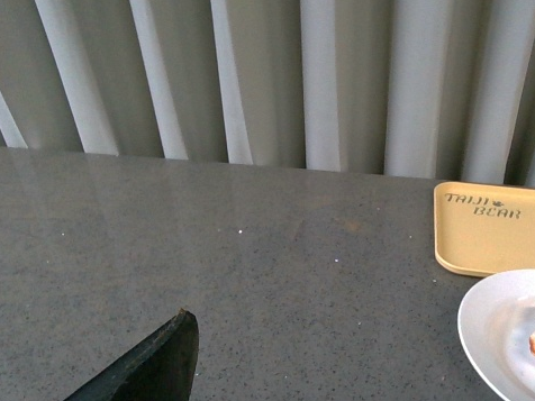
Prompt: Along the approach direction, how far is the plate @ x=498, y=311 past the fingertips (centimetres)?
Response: It's 26.1 centimetres.

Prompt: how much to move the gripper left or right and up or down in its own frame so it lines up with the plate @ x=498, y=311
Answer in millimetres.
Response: Shift 151 millimetres right and 214 millimetres down.

